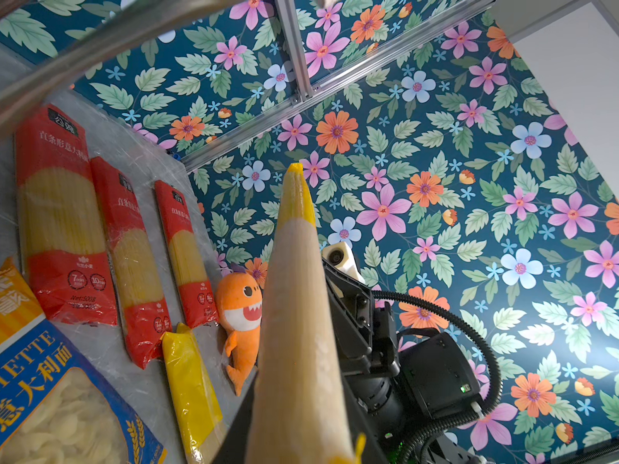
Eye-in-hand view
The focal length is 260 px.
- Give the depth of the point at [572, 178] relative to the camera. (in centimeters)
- ~64.4 cm.
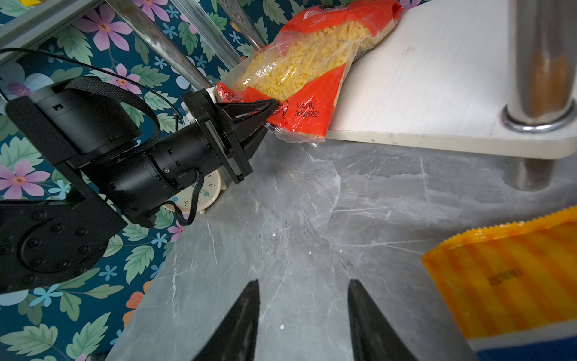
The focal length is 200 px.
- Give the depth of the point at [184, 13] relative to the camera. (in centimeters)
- ~53.7 cm.
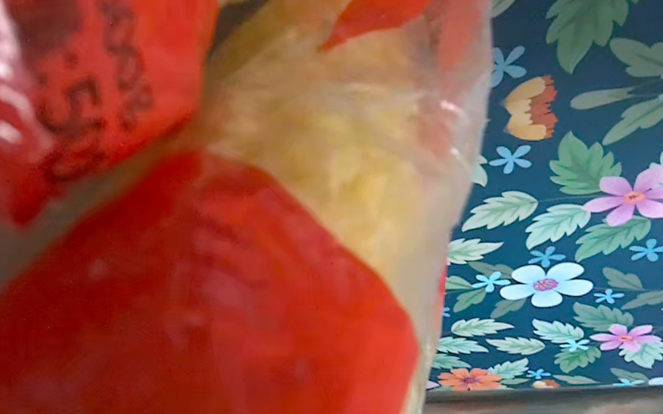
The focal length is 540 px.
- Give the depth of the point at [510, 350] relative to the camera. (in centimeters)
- ~75.1 cm.
